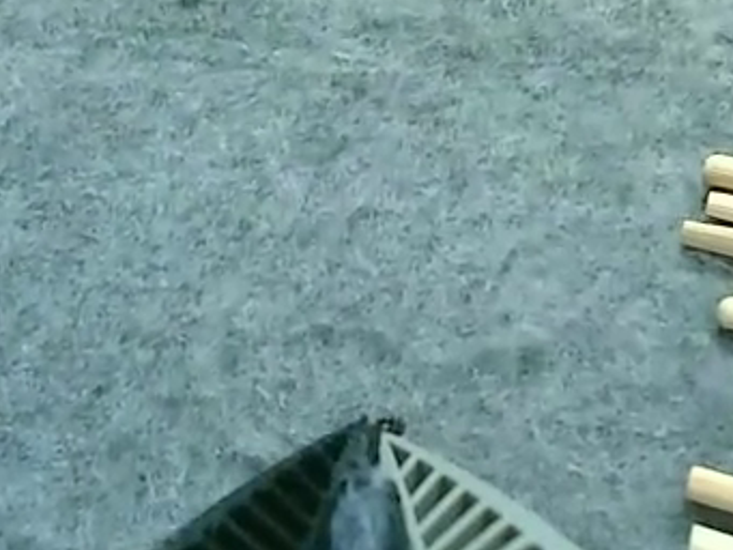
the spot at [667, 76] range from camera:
0.182m
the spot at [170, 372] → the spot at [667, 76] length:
0.109m
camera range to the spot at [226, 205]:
0.195m
